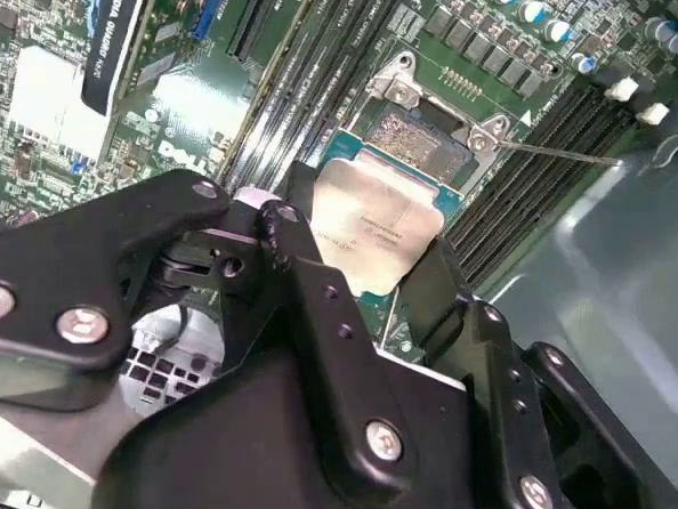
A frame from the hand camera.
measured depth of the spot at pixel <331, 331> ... 76 mm
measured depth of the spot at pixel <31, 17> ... 200 mm
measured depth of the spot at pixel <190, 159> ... 236 mm
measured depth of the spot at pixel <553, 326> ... 223 mm
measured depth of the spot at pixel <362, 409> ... 64 mm
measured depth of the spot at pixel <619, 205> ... 225 mm
